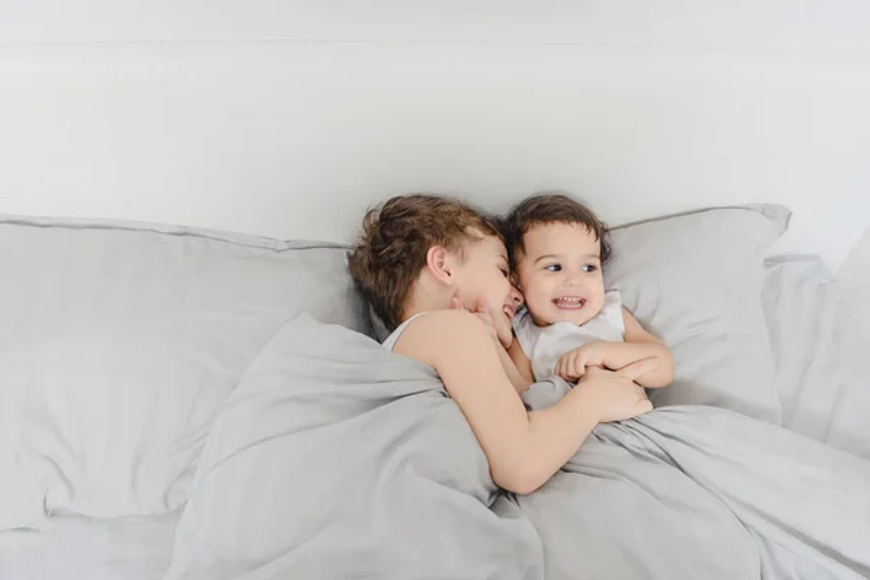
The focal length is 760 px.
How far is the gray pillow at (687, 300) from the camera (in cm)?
116.7
